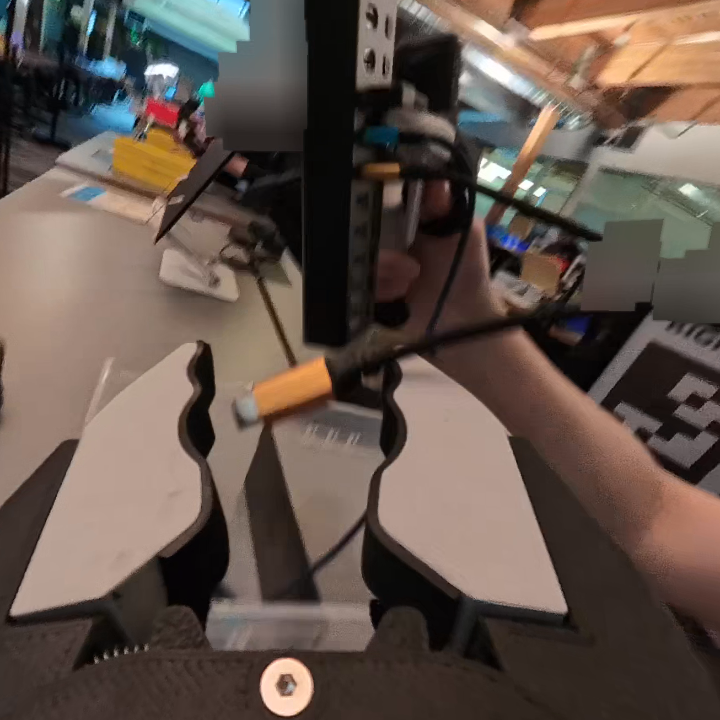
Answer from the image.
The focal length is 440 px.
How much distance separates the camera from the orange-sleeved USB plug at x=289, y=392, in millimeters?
119 millimeters
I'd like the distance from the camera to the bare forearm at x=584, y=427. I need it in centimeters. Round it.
36 centimeters
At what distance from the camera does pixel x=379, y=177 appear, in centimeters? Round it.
20 centimeters
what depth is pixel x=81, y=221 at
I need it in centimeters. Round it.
95 centimeters
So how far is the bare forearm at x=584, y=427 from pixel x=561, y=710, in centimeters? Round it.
34 centimeters
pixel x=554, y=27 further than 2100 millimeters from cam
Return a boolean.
True
